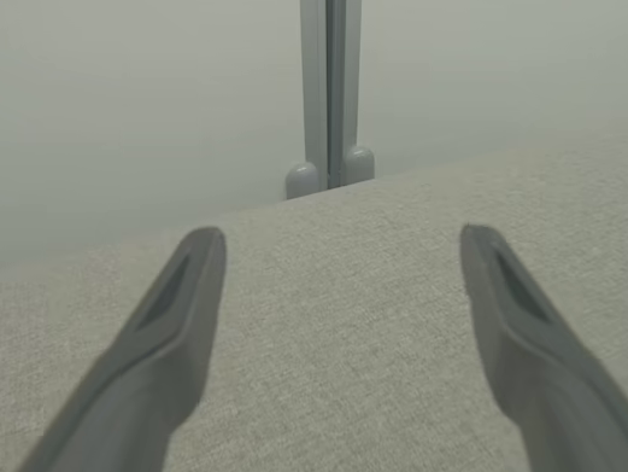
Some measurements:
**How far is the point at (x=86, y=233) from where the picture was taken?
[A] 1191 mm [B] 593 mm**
B

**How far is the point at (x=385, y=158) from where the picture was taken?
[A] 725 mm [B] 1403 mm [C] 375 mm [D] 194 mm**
A

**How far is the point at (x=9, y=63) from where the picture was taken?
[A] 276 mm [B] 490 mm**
B

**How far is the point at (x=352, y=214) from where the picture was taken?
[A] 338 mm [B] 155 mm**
A

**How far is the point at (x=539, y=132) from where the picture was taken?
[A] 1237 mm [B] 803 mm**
B

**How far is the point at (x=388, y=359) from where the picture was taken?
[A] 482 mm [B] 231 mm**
B

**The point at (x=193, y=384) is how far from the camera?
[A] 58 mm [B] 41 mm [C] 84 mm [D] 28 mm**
C

